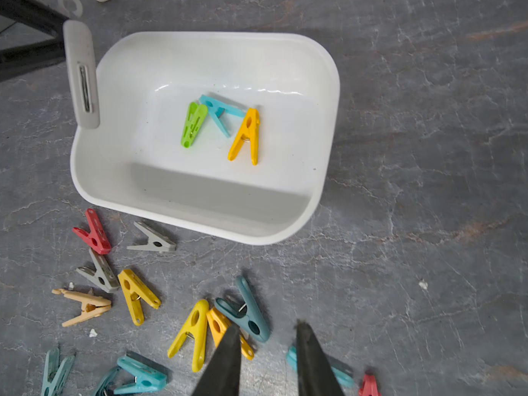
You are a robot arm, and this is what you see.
Question: Would a move to the left bring the gripper in line with the green clothespin seen at (198, 109)? Reply YES or NO.
Answer: YES

Question: How far does the arm still need to advance before the fingertips are even with the red pin seen at (94, 238)?
Answer: The remaining forward travel before the fingers are even with the red pin seen at (94, 238) is 18.1 cm.

Question: Along the gripper's forward direction, how far do the fingertips have left to the green clothespin seen at (198, 109)?
Answer: Along the tool axis, the green clothespin seen at (198, 109) sits beyond the tool tip by 22.8 cm.

Question: I want to know the distance between the gripper fingertips and the blue clothespin seen at (248, 319).
Answer: Measured from the fingertips, the blue clothespin seen at (248, 319) is 14.8 cm away.

Question: Where does the red pin seen at (94, 238) sit laterally compared with the fingertips?
Answer: Relative to the jaws, the side-to-side position of the red pin seen at (94, 238) is 19.6 cm left.

